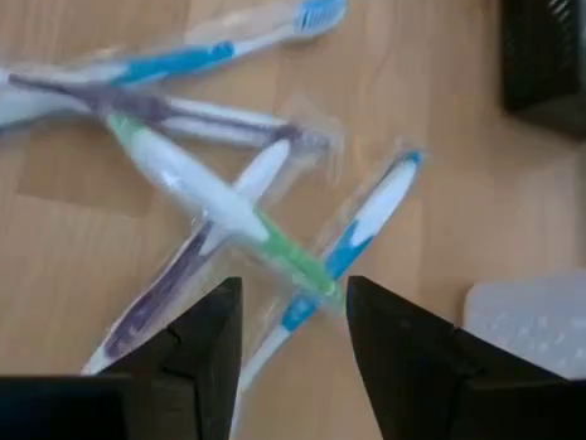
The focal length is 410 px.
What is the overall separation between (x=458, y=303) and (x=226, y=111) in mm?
159

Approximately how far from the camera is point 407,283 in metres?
0.22

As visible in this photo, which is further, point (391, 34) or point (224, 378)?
point (391, 34)

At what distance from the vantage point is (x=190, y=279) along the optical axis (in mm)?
160

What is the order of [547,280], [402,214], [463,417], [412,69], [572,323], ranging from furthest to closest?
[412,69], [402,214], [547,280], [572,323], [463,417]

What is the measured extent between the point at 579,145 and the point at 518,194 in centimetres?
8.0

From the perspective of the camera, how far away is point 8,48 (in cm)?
14.5

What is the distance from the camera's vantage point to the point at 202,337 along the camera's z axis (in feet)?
0.23

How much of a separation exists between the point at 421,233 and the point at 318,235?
64 mm

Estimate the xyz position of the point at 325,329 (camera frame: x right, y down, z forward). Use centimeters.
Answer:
(1.4, 5.0, 18.9)

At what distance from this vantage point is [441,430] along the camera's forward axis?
0.06 metres

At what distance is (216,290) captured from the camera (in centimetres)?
9.3

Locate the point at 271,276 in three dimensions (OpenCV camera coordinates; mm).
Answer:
(-10, 25, 180)

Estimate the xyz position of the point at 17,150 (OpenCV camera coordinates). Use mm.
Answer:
(-102, -26, 141)

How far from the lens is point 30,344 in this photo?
134mm

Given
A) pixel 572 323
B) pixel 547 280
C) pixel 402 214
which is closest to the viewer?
pixel 572 323

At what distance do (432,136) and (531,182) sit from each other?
8.3 cm

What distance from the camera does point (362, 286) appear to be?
9.8 centimetres

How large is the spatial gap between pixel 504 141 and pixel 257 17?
173mm

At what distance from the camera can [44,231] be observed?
0.464 ft

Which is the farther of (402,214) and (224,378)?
(402,214)

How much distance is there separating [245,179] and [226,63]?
2.29 inches
